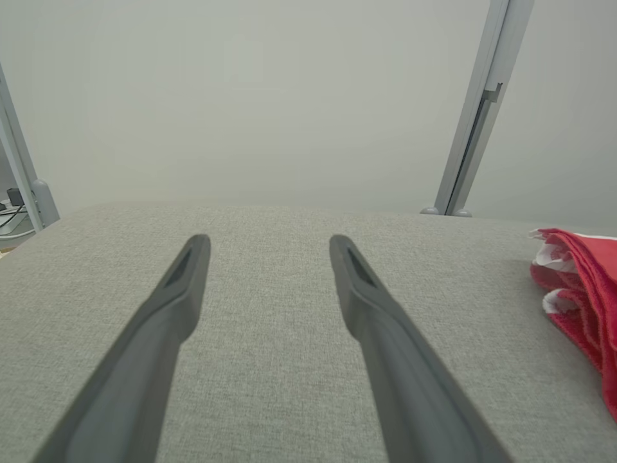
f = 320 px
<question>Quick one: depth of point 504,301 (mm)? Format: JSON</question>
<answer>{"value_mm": 276}</answer>
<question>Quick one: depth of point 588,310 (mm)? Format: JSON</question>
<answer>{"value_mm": 232}</answer>
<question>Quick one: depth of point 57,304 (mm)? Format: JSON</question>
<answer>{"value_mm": 245}</answer>
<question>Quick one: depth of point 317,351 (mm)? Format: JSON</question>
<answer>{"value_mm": 223}</answer>
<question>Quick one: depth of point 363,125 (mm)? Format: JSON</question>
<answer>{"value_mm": 651}</answer>
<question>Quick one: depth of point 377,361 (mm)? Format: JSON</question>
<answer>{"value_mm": 70}</answer>
